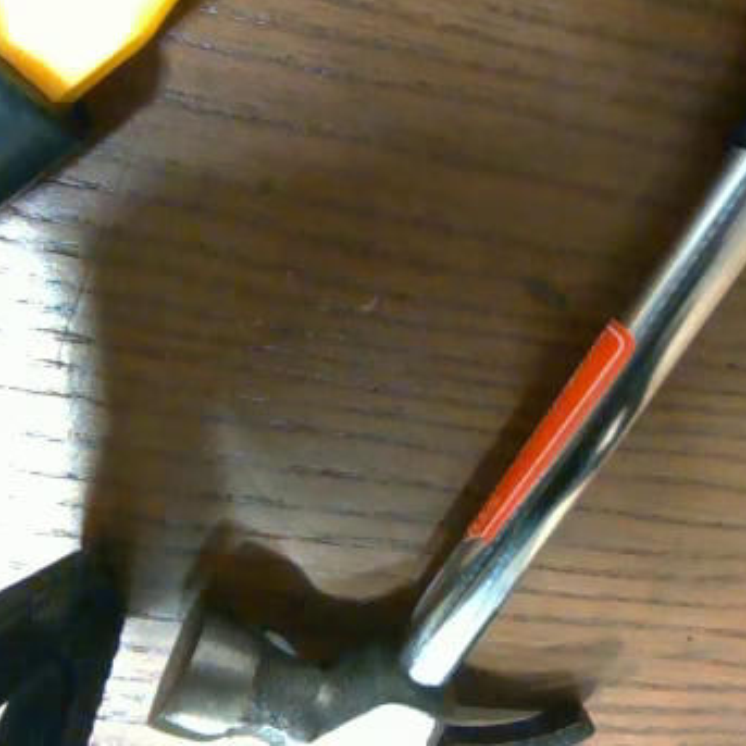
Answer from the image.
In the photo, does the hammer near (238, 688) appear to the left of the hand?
yes

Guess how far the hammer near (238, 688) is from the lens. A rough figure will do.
about 9 centimeters

